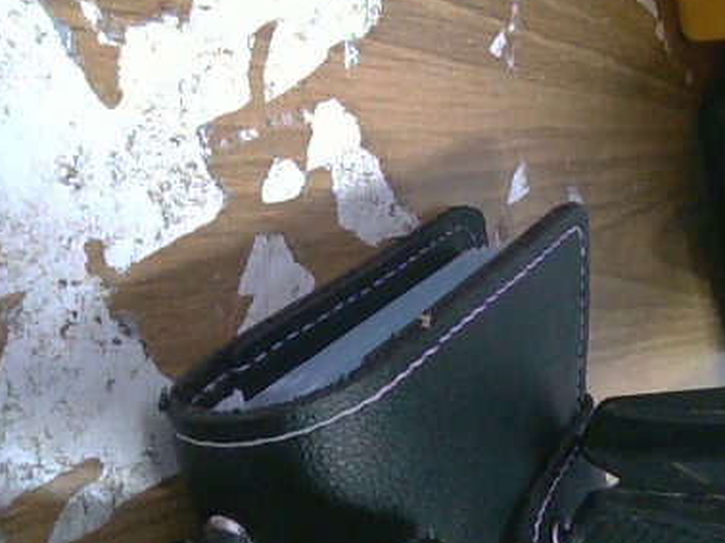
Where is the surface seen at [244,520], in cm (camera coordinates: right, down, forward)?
(-1.3, 2.8, 8.1)

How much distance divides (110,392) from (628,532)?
0.256 ft

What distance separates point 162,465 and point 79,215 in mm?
32

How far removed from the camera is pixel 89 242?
0.08 metres

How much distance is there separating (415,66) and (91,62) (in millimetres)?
57

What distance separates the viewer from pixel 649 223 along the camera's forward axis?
198 mm

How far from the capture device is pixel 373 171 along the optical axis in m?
0.12

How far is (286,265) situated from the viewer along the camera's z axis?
0.10m

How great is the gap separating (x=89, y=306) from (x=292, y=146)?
0.04 m

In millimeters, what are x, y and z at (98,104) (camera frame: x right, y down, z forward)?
(-29, -18, 80)

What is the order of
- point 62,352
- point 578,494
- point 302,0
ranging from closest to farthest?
point 62,352 < point 302,0 < point 578,494

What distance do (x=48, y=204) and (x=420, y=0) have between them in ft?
0.23

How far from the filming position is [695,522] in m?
0.11

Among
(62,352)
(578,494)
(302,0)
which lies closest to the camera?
(62,352)

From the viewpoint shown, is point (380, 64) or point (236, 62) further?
point (380, 64)

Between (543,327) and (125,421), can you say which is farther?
(543,327)

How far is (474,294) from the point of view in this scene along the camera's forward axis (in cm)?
9.8

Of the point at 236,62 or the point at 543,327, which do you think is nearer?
the point at 236,62

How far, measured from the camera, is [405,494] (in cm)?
9.1

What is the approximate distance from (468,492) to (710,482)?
5.4cm

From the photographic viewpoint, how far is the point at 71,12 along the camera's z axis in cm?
7.7

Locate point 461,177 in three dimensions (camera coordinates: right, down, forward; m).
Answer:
(0.017, -0.016, 0.133)

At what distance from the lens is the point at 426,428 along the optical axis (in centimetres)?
9.2
